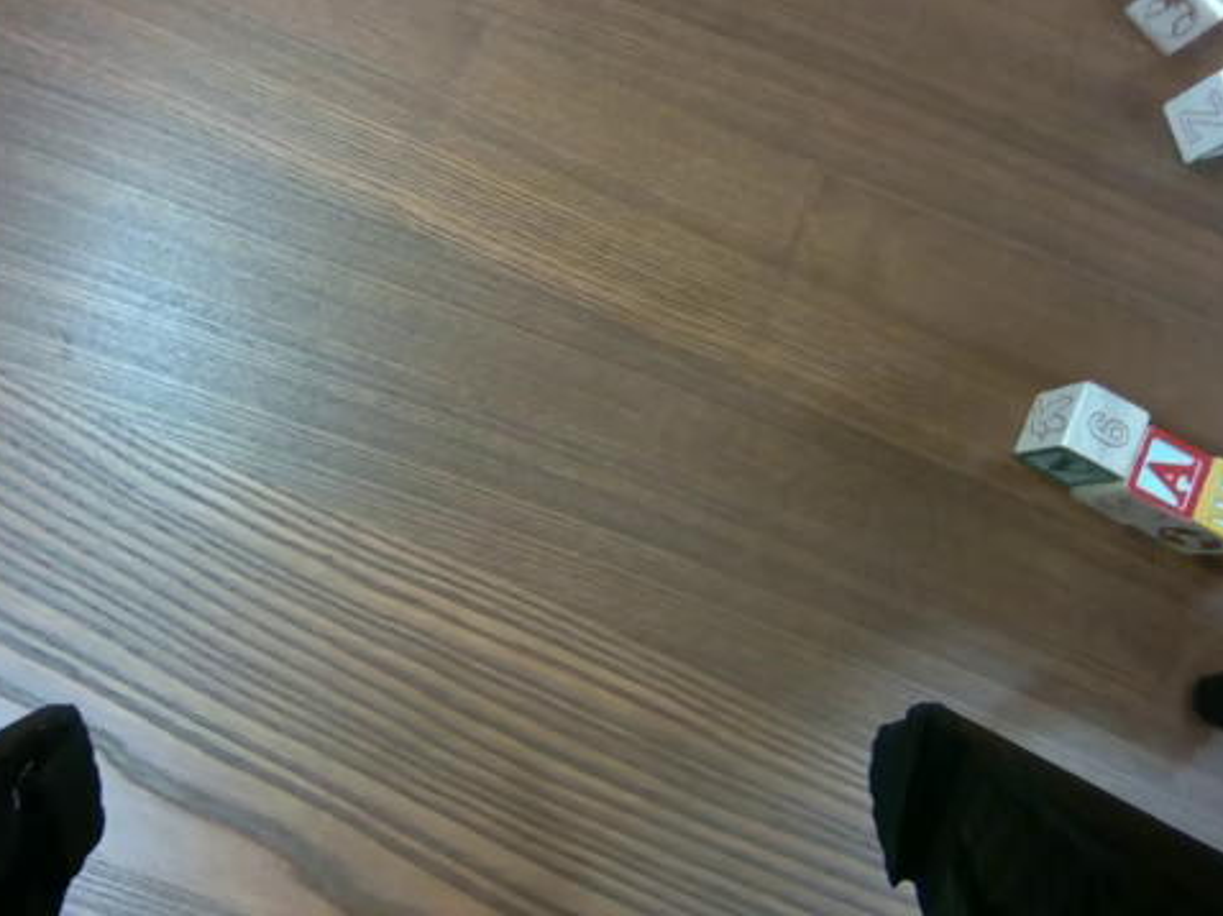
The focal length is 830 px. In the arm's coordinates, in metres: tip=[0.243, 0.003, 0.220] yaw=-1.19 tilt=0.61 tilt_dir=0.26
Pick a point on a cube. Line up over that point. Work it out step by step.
Cube: pixel (1086, 428)
Spot straight below the gripper: (445, 632)
Gap right in the picture ~ 0.252 m
Gap up in the picture ~ 0.082 m
Picture right, in the arm's axes = (cos(yaw), sin(yaw)) = (cos(-1.19), sin(-1.19)) = (0.372, -0.928)
Picture up, in the arm's axes = (-sin(yaw), cos(yaw)) = (0.928, 0.372)
Move = gap right * picture right + gap up * picture up = 0.252 * (0.372, -0.928) + 0.082 * (0.928, 0.372) = (0.170, -0.203) m
Goal = tip + move = (0.243, 0.003) + (0.170, -0.203) = (0.413, -0.200) m
Length of the move = sqrt(0.170**2 + (-0.203)**2) = 0.265 m
Lined up already (within 0.02 m)? 0.265 >= 0.02, so no
